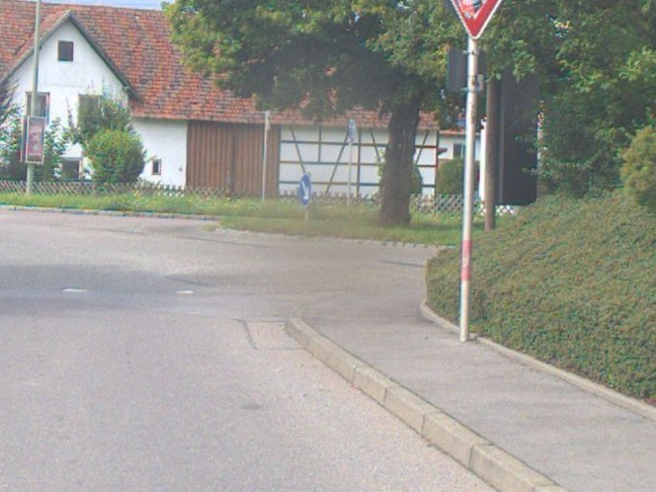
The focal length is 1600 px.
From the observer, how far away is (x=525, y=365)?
39.6 feet

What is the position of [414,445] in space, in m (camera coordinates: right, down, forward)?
(0.46, 1.02, 8.79)

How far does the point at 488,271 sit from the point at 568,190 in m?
1.84

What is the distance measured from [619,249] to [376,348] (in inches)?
74.2

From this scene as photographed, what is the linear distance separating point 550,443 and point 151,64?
62.5 metres

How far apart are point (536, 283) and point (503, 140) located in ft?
13.6

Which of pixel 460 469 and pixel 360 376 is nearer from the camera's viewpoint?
pixel 460 469

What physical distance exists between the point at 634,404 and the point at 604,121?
194 inches

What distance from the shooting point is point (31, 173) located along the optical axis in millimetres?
43672

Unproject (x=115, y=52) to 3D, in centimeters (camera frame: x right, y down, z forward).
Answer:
(-934, -811, 6944)

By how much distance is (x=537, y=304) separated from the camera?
37.5 ft

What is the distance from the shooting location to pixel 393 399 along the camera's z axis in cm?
1024

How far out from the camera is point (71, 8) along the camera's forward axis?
7050 cm

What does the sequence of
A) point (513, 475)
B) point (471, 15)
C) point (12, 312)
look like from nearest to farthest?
point (513, 475) → point (471, 15) → point (12, 312)

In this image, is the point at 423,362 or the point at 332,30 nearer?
the point at 423,362

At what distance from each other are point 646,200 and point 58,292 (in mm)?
8535

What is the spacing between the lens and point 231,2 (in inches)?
1173

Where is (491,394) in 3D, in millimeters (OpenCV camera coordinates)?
(956, 838, 9706)

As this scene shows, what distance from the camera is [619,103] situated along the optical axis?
13.4m

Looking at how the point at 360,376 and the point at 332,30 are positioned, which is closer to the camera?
the point at 360,376

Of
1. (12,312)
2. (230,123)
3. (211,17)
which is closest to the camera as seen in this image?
(12,312)

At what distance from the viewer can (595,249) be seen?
11580 mm

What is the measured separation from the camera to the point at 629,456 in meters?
7.87
